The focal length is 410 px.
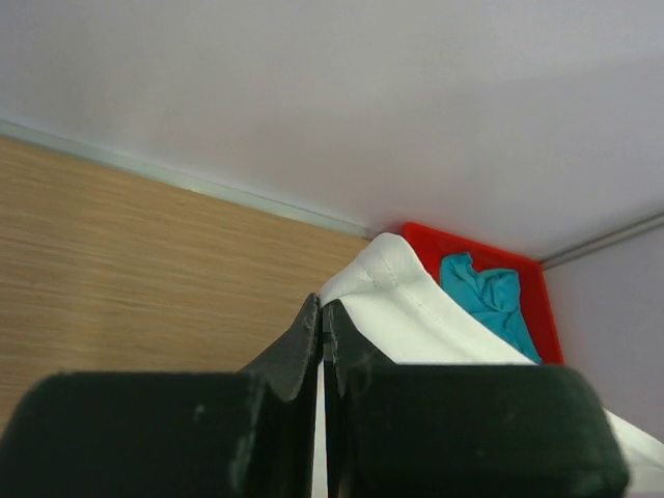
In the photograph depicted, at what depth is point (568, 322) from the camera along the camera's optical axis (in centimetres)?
94.3

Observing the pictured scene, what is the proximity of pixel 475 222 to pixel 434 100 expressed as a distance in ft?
1.23

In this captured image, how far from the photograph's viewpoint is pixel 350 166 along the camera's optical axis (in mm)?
699

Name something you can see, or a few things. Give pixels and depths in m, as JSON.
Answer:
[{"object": "hem", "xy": [399, 285], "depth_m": 0.170}]

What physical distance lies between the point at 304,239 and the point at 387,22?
0.42m

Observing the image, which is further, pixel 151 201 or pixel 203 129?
pixel 151 201

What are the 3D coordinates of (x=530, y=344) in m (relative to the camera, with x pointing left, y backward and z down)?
(-0.466, -0.955, 0.221)

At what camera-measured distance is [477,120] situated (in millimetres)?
602

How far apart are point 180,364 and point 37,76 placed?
0.43 m

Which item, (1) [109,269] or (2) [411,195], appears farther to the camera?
(2) [411,195]

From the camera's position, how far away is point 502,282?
3.177 ft

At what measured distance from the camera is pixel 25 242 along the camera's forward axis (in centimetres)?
54.4

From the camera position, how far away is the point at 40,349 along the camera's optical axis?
0.51m

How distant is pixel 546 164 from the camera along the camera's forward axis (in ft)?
2.27

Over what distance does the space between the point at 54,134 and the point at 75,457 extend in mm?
746

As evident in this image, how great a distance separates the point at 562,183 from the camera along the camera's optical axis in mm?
739

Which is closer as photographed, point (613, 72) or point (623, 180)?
point (613, 72)

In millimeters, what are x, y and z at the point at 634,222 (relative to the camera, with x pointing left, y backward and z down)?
(-639, -853, -61)
